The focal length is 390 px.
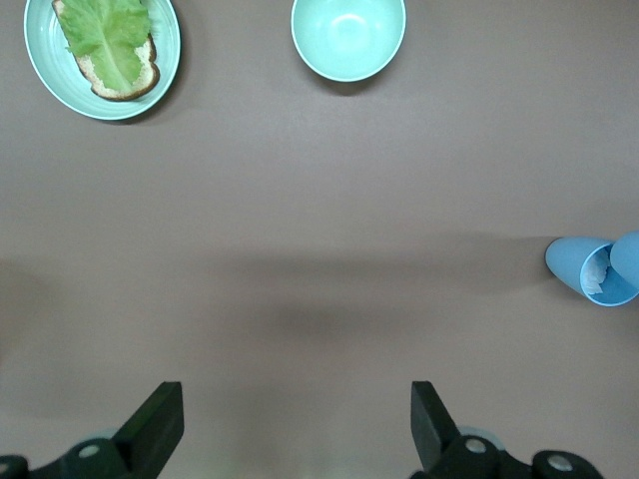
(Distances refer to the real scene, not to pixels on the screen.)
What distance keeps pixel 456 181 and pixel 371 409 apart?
1.205 ft

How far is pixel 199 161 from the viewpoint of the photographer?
1.755ft

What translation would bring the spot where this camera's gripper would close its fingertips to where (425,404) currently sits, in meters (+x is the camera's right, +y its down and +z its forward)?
(0.045, -0.008, -0.036)

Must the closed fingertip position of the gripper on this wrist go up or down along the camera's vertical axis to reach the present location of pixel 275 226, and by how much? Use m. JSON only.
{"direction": "up", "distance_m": 0.087}

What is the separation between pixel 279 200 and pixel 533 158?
352 millimetres

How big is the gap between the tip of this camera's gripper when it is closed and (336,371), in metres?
0.446

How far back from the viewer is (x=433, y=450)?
0.117 m

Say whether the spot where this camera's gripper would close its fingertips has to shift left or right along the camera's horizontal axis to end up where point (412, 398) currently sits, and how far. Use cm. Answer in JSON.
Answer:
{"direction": "right", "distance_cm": 4.4}

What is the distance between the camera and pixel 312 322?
0.575 meters

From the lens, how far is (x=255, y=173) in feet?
1.759

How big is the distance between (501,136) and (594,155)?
129 millimetres

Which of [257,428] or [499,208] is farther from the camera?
[257,428]

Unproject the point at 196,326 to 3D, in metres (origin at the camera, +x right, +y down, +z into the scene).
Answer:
(-0.191, 0.125, 0.582)

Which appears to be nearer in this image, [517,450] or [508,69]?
[508,69]

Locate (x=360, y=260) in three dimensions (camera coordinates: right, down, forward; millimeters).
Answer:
(55, 25, 555)

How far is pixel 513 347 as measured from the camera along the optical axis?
574 mm

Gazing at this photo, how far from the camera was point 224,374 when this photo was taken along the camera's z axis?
596mm

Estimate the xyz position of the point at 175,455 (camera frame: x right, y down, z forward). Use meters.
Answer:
(-0.241, 0.347, 0.628)

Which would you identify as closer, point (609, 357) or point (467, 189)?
point (467, 189)

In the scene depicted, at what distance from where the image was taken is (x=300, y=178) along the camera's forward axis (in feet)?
1.757

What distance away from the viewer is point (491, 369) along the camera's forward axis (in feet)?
1.907

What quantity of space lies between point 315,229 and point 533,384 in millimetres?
408

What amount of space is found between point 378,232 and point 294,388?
27.5 centimetres

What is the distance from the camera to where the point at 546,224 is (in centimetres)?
53.7

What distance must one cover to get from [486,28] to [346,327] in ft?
1.461
